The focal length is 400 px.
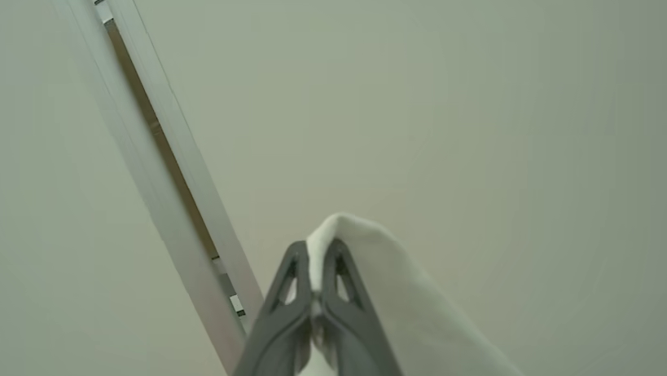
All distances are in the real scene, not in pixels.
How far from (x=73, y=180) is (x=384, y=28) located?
1.243ft

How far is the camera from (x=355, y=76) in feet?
1.368

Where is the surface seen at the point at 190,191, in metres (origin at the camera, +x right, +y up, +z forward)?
(-0.160, -0.004, 0.440)

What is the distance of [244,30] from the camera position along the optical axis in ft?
1.377

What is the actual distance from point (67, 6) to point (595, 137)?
54.9cm

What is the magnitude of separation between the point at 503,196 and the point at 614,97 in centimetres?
13.3

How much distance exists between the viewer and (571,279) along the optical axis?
41.4 cm

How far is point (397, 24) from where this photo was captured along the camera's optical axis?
0.410 m

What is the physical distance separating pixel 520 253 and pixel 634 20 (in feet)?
0.777

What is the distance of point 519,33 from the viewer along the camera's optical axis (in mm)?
402

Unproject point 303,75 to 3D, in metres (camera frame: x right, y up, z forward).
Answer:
(-0.032, 0.115, 0.421)

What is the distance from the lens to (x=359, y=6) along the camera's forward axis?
410 millimetres

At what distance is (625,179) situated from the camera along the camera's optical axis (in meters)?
0.403

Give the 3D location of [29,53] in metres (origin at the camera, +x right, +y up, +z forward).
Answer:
(-0.338, 0.151, 0.425)

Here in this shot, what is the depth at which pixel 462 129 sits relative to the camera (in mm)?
413

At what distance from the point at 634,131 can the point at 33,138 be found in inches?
24.74

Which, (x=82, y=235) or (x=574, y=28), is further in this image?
(x=82, y=235)

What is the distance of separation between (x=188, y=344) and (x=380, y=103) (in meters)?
0.352

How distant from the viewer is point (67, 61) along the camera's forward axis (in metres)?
0.425
